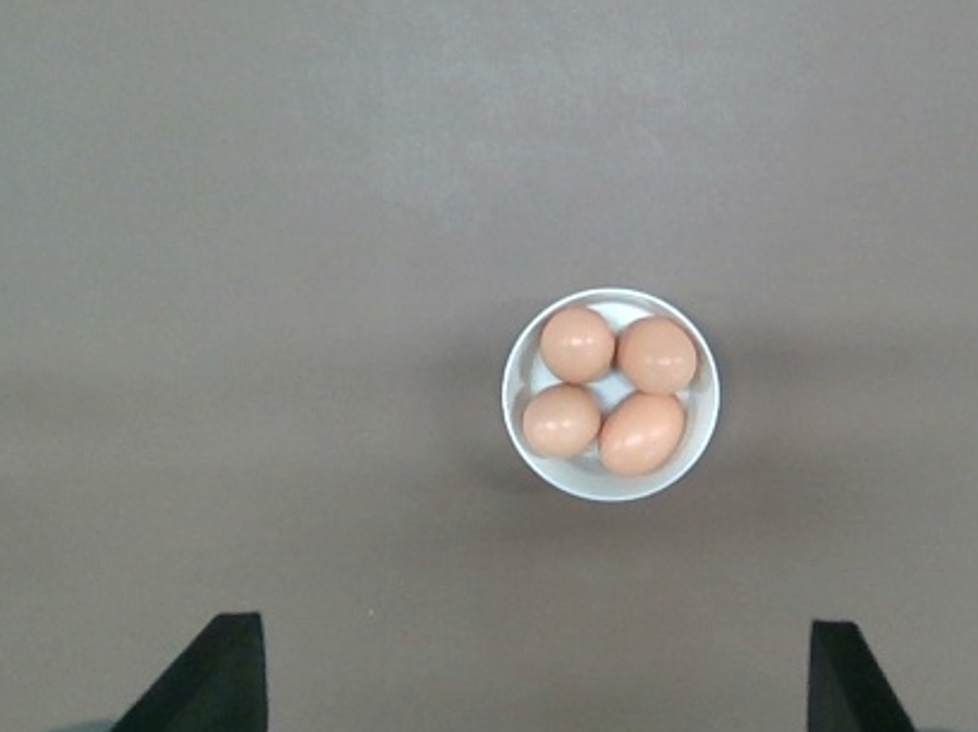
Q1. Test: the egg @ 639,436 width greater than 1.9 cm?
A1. Yes.

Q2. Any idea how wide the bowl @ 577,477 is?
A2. 12.1 cm.

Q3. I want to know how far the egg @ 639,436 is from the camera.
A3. 50.9 cm.

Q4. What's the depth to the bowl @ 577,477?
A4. 52.3 cm.

